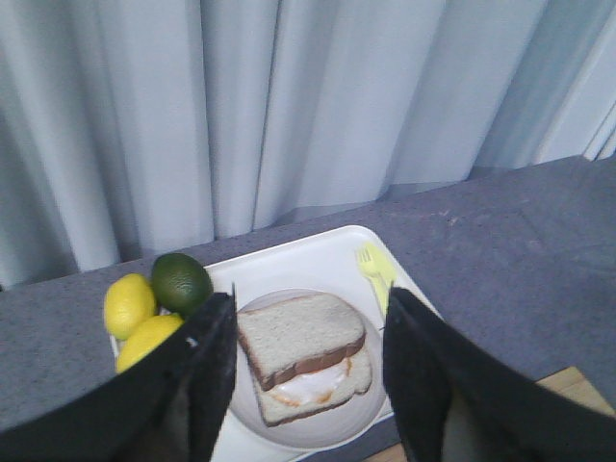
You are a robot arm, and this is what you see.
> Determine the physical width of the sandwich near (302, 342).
Approximately 5.1 in.
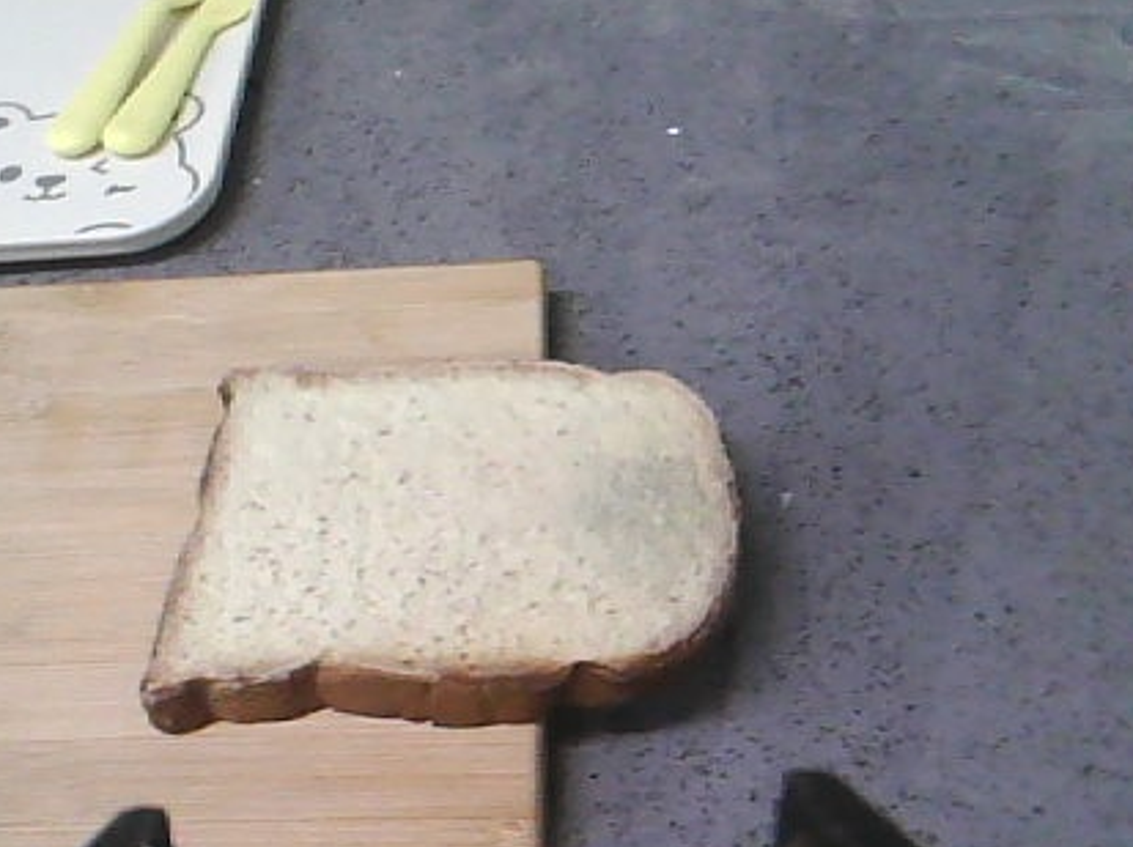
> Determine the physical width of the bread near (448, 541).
Approximately 5.3 in.
